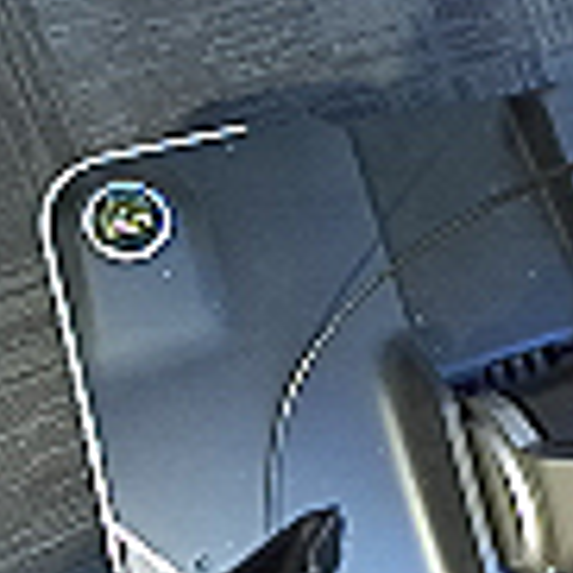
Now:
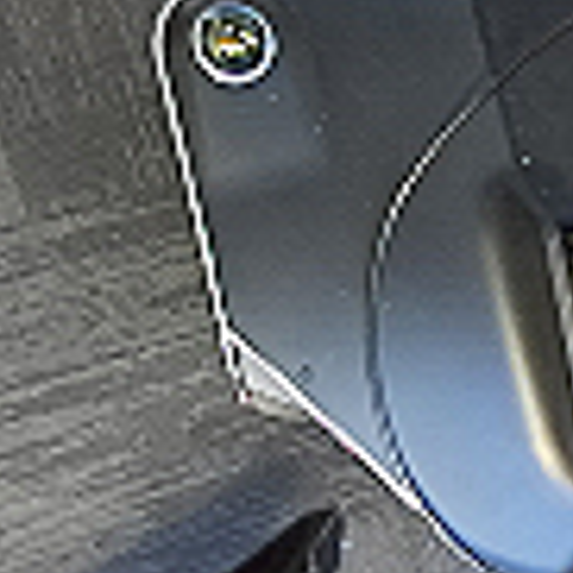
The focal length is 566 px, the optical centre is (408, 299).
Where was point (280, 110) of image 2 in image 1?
[173, 285]
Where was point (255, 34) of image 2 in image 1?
[149, 212]
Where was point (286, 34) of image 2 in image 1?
[183, 211]
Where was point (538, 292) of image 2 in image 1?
[439, 457]
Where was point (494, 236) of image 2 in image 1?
[393, 399]
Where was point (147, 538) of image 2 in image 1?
out of view
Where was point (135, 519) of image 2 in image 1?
out of view
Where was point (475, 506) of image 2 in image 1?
out of view
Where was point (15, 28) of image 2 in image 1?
out of view
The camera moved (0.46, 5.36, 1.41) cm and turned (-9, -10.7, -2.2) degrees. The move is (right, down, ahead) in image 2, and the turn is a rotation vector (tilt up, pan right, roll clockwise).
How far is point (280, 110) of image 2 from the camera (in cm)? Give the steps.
Same point in image 1: (173, 285)
Lens distortion: small
Corrected for the turn = (173, 285) rotated by (9, 10.7, 2.2) degrees = (289, 191)
Disparity in y = 191 - 110 = 81 px
Pixels from centre = 191 - 299 = -108 px
Depth = (focal length · move down - pixels from centre · move ahead) / disparity = (566 · 5.36 - (-108) · 1.41) / 81 = (3033.76 - (-152.28)) / 81 = 3186.04 / 81 = 39.3 cm
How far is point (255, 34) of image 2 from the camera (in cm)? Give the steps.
Same point in image 1: (149, 212)
Lens distortion: small
Corrected for the turn = (149, 212) rotated by (9, 10.7, 2.2) degrees = (266, 119)
Disparity in y = 119 - 34 = 85 px
Pixels from centre = 119 - 299 = -180 px
Depth = (focal length · move down - pixels from centre · move ahead) / disparity = (566 · 5.36 - (-180) · 1.41) / 85 = (3033.76 - (-253.8)) / 85 = 3287.56 / 85 = 38.7 cm
